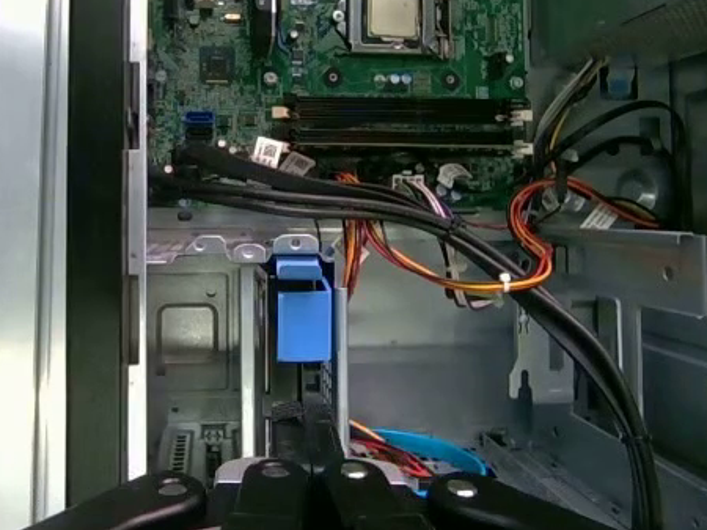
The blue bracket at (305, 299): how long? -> Best guess, 1.6 in.
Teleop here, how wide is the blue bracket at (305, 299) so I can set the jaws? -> Roughly 0.8 in.
